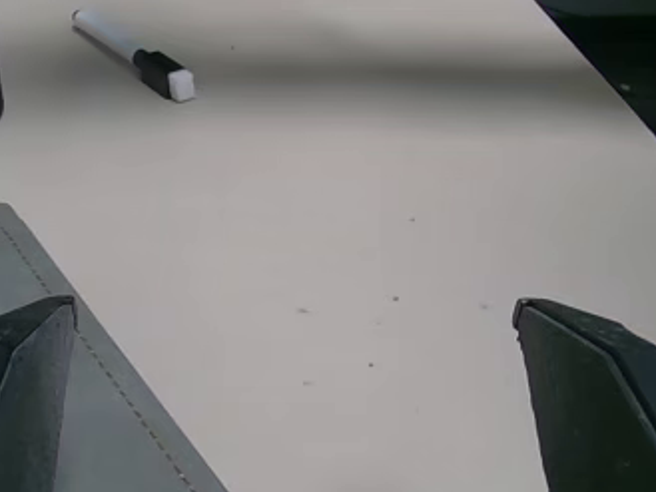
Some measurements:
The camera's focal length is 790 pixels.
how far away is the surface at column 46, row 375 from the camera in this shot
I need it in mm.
108 mm
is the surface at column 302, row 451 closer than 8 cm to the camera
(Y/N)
N
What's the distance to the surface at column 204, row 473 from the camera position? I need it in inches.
6.1 in
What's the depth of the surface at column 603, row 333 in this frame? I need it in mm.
107 mm
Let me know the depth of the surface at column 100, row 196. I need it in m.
0.274 m
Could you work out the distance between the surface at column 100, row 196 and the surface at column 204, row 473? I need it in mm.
147 mm
